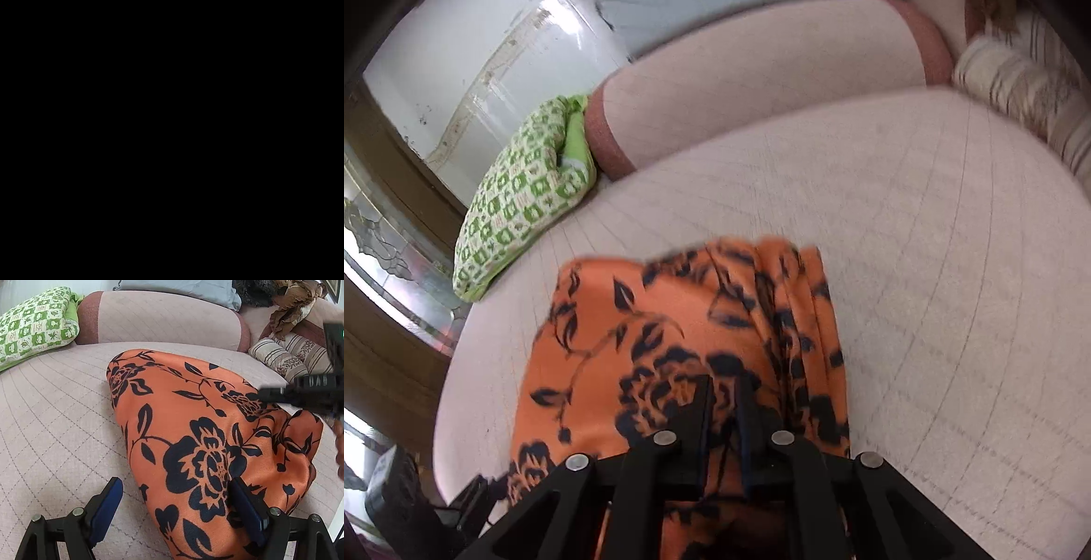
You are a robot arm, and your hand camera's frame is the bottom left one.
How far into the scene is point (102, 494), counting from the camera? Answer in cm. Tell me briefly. Seen from the camera, point (102, 494) lies at a depth of 8.5 cm.
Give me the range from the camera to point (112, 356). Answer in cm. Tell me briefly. The range from the camera to point (112, 356) is 36.5 cm.
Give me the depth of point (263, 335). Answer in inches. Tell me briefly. The camera sees point (263, 335) at a depth of 26.0 in.
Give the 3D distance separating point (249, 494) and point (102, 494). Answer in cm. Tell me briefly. A string stretched from point (249, 494) to point (102, 494) would measure 9.3 cm.
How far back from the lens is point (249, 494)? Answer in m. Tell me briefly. Point (249, 494) lies at roughly 0.082 m from the camera.
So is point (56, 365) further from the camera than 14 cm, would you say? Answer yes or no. Yes
